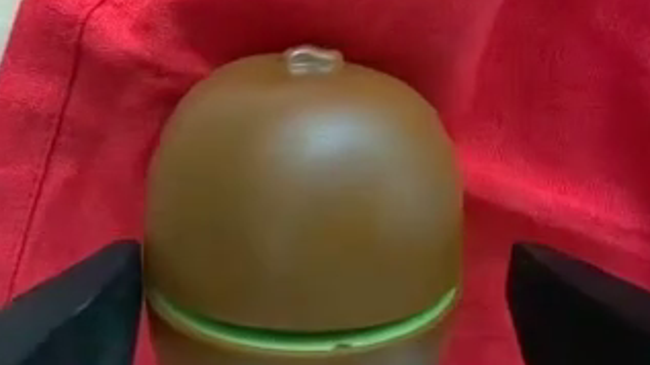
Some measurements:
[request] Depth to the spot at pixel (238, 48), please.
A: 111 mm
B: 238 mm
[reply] A
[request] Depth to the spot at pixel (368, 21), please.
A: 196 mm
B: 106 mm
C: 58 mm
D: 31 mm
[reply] B
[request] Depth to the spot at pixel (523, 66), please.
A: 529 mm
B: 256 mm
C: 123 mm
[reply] C
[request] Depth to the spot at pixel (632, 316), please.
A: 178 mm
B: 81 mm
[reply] B
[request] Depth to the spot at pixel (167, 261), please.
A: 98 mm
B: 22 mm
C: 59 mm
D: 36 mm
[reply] A
